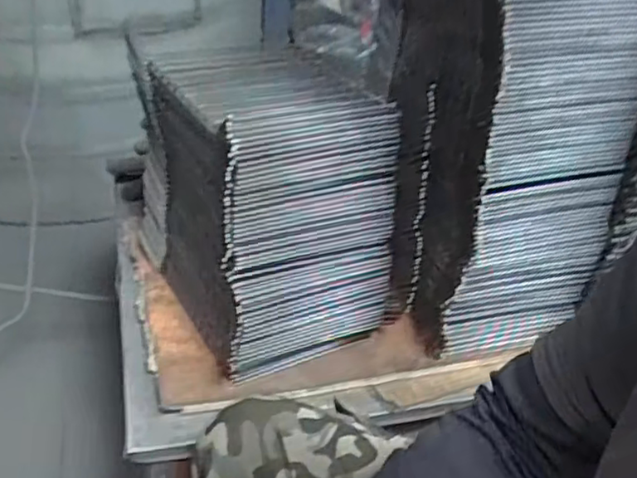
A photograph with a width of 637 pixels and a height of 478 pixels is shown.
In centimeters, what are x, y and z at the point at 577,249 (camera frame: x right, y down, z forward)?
(30.5, 1.2, 77.9)

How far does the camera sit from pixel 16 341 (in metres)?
1.333

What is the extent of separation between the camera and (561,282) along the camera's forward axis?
793mm

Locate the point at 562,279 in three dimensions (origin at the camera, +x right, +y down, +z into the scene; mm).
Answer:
(292, 48, 791)

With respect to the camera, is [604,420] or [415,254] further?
[415,254]

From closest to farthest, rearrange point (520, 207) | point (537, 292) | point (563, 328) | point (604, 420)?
1. point (604, 420)
2. point (563, 328)
3. point (520, 207)
4. point (537, 292)

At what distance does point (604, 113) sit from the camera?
2.246ft

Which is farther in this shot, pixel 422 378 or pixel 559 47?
pixel 422 378

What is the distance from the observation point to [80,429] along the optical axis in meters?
1.222

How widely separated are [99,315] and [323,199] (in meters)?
0.967

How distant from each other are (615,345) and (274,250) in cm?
36.2

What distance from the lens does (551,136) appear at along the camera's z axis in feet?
2.212

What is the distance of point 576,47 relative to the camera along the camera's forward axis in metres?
0.636

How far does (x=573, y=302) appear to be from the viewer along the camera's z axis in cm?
81.5

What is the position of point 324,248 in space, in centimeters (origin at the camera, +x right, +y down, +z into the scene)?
(0.6, 1.0, 69.1)

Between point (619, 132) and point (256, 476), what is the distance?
1.679 ft

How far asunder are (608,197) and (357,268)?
0.303 metres

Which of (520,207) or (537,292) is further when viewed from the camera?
(537,292)

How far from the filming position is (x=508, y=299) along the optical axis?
77.2 cm

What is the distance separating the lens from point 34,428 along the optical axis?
122.6 cm

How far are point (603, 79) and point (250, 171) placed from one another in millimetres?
367

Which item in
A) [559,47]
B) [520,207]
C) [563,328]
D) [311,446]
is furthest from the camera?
[520,207]

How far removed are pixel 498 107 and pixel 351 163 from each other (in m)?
0.150
